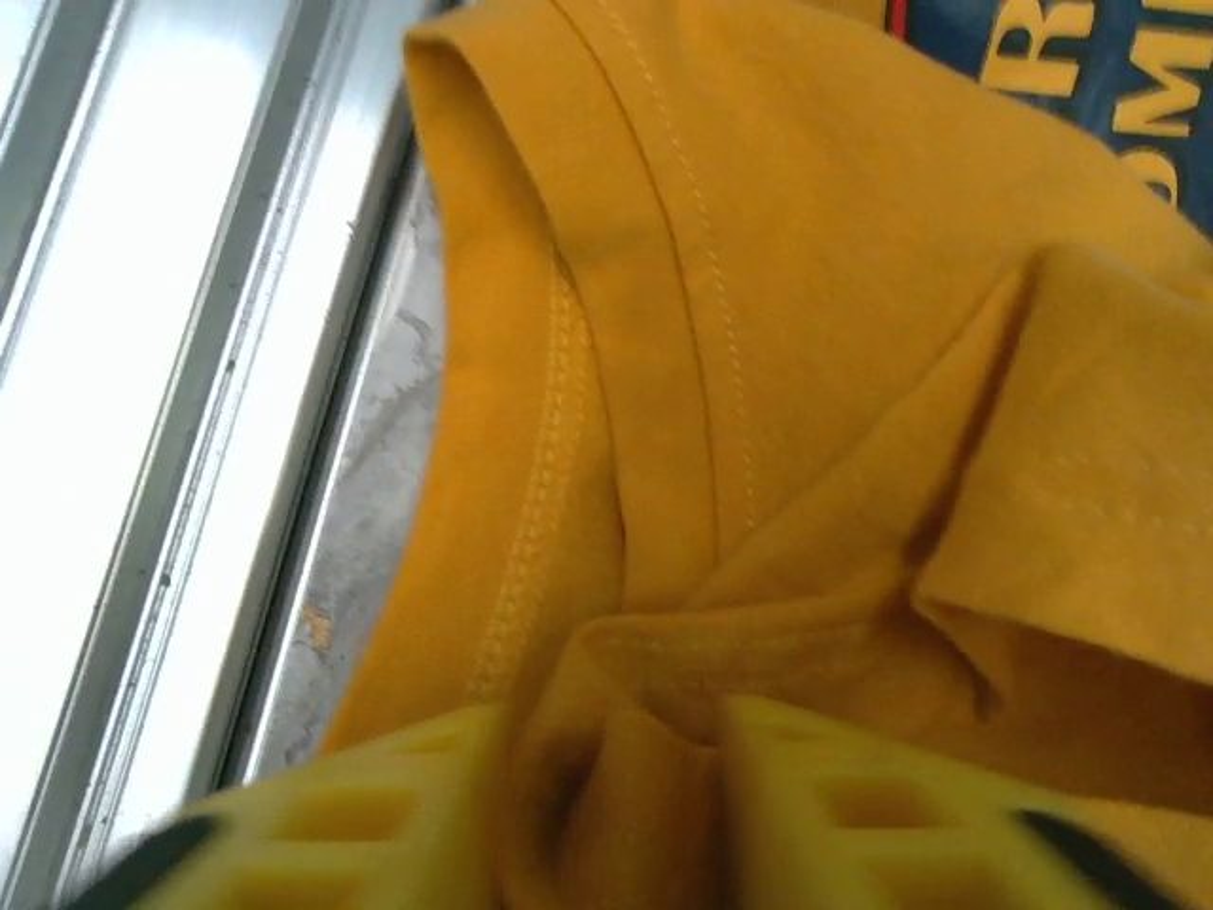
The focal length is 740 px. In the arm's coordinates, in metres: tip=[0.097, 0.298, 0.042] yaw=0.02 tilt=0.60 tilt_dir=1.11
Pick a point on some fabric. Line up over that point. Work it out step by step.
Fabric: pixel (827, 416)
Where the gripper would land: (606, 726)
Error right in the picture ≈ 0.033 m
Error up in the picture ≈ 0.042 m
Picture right, in the arm's axes = (cos(yaw), sin(yaw)) = (cos(0.02), sin(0.02)) = (1.000, 0.020)
Picture up, in the arm's axes = (-sin(yaw), cos(yaw)) = (-0.020, 1.000)
Move = error right · picture right + error up · picture up = 0.033 · (1.000, 0.020) + 0.042 · (-0.020, 1.000) = (0.032, 0.043) m
New position = tip + move = (0.097, 0.298) + (0.032, 0.043) = (0.129, 0.341) m
Distance to move = √(0.032² + 0.043²) = 0.054 m
Already lined up (within 0.02 m)? 0.054 ≥ 0.02, so no
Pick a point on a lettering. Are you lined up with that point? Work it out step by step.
Lettering: pixel (1160, 52)
Where the gripper would land: (606, 726)
Error right in the picture ≈ 0.115 m
Error up in the picture ≈ 0.116 m
Picture right, in the arm's axes = (cos(yaw), sin(yaw)) = (cos(0.02), sin(0.02)) = (1.000, 0.020)
Picture up, in the arm's axes = (-sin(yaw), cos(yaw)) = (-0.020, 1.000)
Move = error right · picture right + error up · picture up = 0.115 · (1.000, 0.020) + 0.116 · (-0.020, 1.000) = (0.113, 0.118) m
New position = tip + move = (0.097, 0.298) + (0.113, 0.118) = (0.210, 0.416) m
Distance to move = √(0.113² + 0.118²) = 0.163 m
Lined up (within 0.02 m)? 0.163 ≥ 0.02, so no
